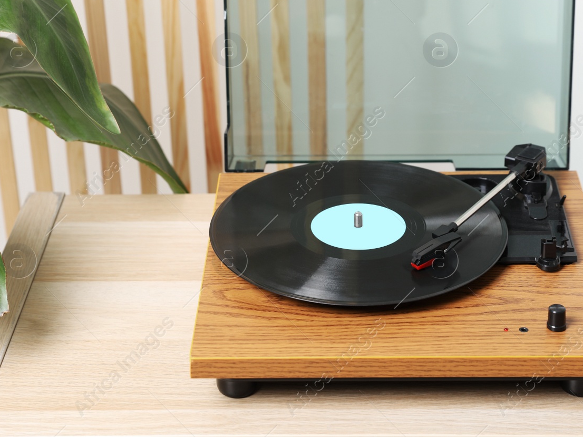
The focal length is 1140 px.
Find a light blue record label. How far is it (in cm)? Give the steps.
Pixel: (354, 236)
Opposite edges: (312, 226), (405, 227)
Size in pixels = √((405 − 312)² + (227 − 226)²) = 93 px
True size ≈ 9.5 cm
Distance = focal length × true size ÷ size in pixels = 1140 × 9.5 ÷ 93 = 116.5 cm
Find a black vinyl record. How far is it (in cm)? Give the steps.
Pixel: (341, 272)
Opposite edges: (210, 231), (506, 234)
Size in pixels = √((506 − 210)² + (234 − 231)²) = 296 px
True size ≈ 29.6 cm
Distance = focal length × true size ÷ size in pixels = 1140 × 29.6 ÷ 296 = 114.0 cm
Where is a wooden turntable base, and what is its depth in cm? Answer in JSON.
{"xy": [420, 326], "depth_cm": 103.8}
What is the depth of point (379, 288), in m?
1.054
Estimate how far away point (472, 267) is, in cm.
108.6
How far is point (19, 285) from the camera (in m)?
1.226
